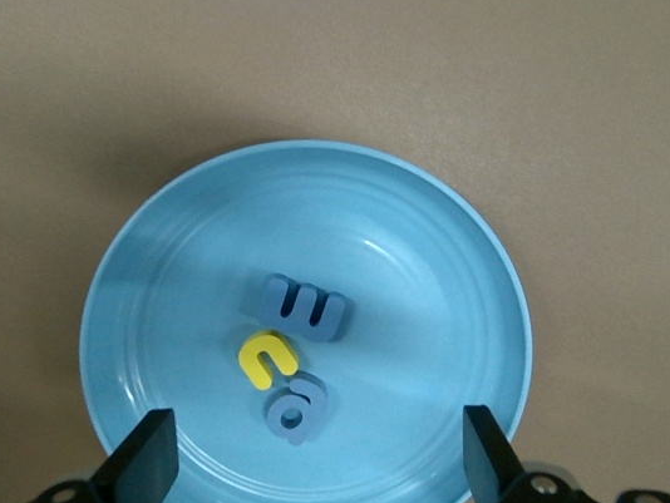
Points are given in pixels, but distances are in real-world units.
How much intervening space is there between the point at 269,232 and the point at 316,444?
0.107 metres

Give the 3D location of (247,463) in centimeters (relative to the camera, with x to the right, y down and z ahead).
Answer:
(-4.2, 10.3, 24.1)

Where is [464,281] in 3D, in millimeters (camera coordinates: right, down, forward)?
(60, 14, 221)

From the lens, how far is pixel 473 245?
0.211 metres

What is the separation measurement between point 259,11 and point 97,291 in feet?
0.447

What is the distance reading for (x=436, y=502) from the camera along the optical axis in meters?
0.231

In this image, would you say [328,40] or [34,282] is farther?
[34,282]

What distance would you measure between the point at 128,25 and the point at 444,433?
0.234m

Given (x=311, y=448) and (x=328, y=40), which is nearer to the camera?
(x=328, y=40)

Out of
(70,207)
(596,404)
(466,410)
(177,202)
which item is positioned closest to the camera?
(466,410)

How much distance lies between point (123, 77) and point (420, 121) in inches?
5.16

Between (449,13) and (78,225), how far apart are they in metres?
0.191

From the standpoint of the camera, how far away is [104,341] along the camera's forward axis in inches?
8.44

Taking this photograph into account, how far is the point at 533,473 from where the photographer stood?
0.109m

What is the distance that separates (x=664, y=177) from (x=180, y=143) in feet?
0.738

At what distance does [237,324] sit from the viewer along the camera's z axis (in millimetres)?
228

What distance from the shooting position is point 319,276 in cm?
22.4

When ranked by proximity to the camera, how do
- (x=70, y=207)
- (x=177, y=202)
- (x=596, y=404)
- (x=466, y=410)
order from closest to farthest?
(x=466, y=410) < (x=177, y=202) < (x=70, y=207) < (x=596, y=404)

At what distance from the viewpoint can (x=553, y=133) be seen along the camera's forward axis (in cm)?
21.7

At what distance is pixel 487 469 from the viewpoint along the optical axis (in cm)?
12.0

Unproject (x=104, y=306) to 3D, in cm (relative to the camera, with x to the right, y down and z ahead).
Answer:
(-9.8, 2.3, 21.0)

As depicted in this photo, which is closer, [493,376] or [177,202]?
[177,202]

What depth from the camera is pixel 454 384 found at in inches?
9.17
